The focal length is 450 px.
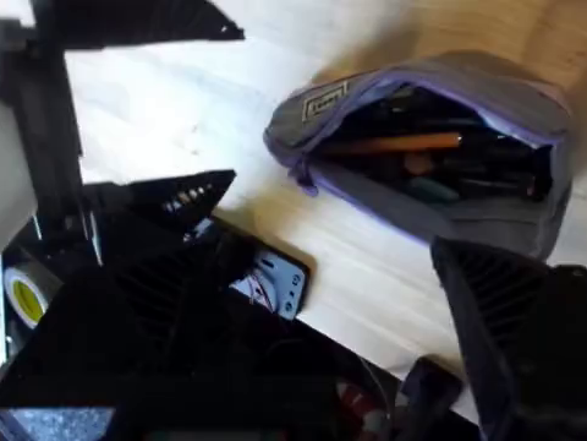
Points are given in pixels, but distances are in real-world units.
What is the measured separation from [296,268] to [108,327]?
328mm

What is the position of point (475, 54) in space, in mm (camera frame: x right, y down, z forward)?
(125, -114, 297)

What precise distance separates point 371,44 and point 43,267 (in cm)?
58.6

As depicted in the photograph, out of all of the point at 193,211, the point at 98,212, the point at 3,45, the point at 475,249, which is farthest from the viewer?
the point at 193,211

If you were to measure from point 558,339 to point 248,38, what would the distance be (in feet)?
1.166

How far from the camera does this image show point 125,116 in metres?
0.512

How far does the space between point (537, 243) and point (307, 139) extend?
0.160 meters

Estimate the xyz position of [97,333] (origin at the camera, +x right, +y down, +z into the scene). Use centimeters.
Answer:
(-5.2, 3.0, 12.3)

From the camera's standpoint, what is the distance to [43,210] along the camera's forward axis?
0.242 m

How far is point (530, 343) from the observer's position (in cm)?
11.0

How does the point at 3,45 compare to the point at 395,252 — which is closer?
the point at 3,45

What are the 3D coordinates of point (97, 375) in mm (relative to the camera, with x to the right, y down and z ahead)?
(-46, 37, 110)

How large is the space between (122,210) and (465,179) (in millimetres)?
225

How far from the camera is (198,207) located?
1.049 feet

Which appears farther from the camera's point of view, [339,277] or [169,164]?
[169,164]

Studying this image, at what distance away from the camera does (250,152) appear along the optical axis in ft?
1.438

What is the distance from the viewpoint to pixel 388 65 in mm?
334

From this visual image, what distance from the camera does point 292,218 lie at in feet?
1.445

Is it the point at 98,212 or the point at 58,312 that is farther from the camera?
the point at 98,212

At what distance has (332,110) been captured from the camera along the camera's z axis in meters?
0.288

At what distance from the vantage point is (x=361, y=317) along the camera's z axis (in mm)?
439

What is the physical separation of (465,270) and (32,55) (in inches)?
7.86

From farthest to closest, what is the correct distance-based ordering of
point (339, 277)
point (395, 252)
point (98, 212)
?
point (339, 277) → point (395, 252) → point (98, 212)
